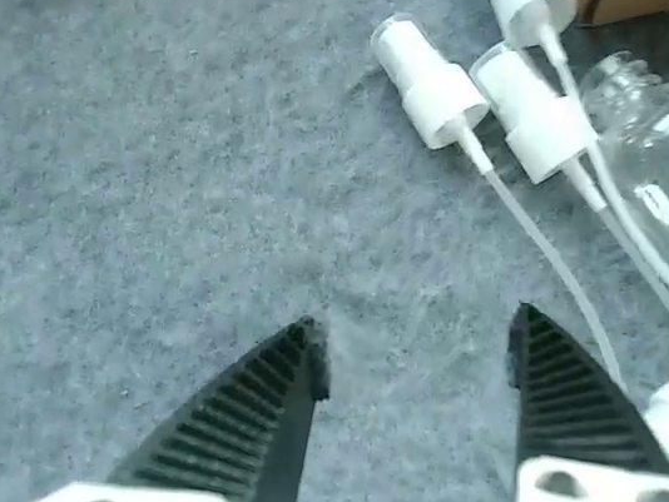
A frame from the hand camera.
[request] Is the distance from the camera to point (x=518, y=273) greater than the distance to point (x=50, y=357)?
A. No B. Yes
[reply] A
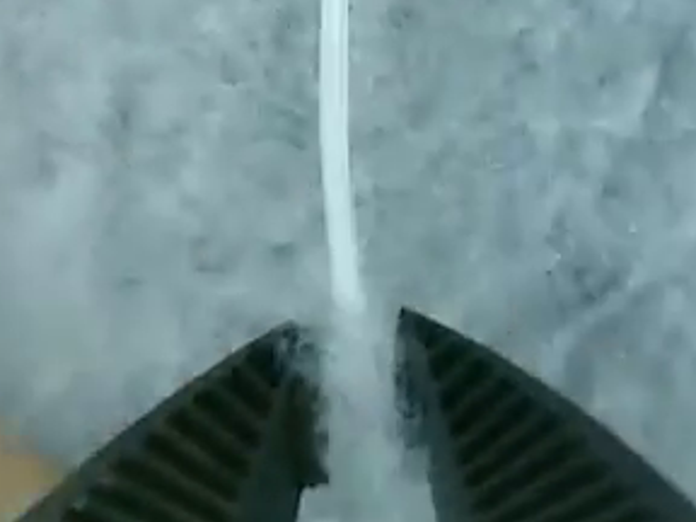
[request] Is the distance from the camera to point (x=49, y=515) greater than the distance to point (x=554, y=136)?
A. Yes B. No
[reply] B
